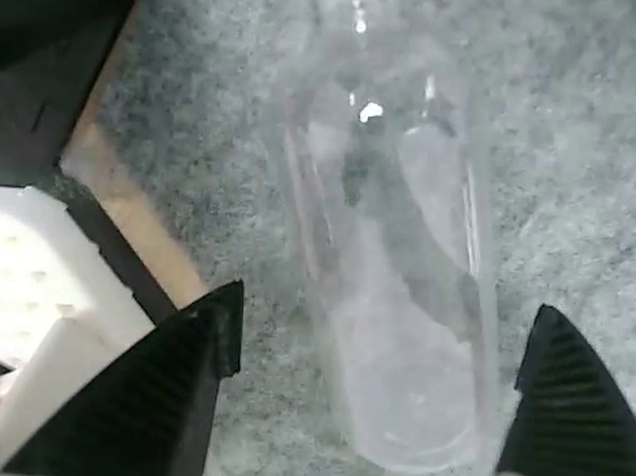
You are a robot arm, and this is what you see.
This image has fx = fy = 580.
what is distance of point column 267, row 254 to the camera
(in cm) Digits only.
15.8

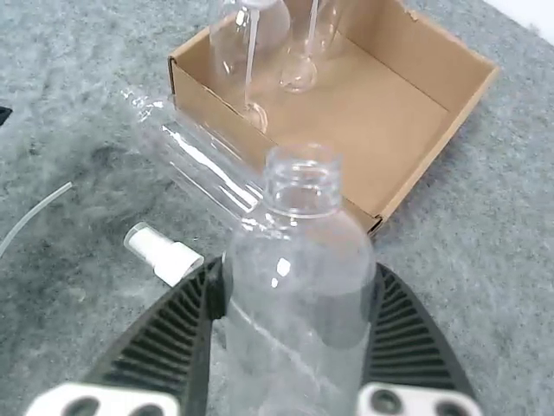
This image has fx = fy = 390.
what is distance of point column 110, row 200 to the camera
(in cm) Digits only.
23.8

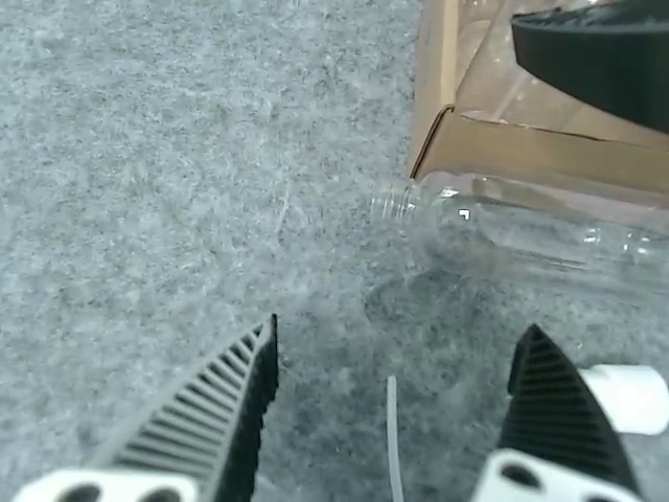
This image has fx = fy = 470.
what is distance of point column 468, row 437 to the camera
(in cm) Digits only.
17.7

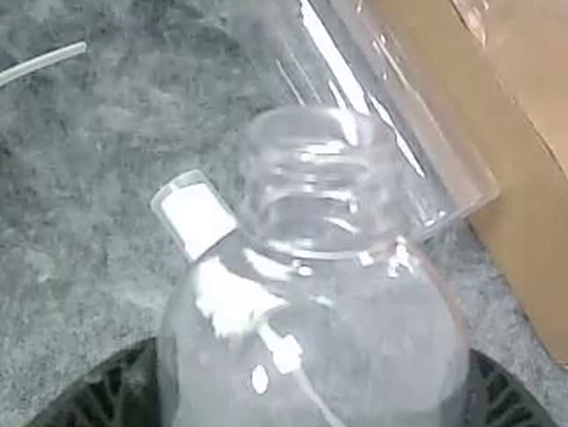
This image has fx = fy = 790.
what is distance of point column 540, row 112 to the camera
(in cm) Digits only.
27.5

